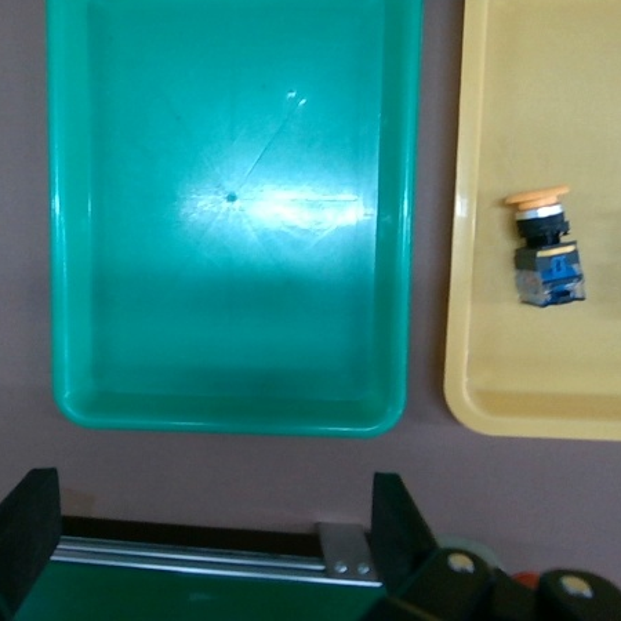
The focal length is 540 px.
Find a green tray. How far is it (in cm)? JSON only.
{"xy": [235, 95], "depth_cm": 38.1}
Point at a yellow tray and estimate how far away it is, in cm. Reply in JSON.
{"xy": [578, 68], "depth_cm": 36.4}
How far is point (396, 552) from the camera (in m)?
0.121
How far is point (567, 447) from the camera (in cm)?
39.1
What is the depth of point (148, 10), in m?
0.378
